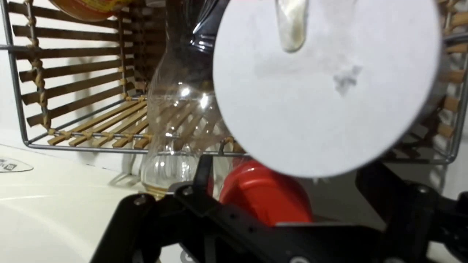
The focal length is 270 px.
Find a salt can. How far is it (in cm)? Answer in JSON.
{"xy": [325, 91], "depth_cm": 9.0}
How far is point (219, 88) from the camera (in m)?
0.12
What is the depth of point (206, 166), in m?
0.14
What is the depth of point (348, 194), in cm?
29.6
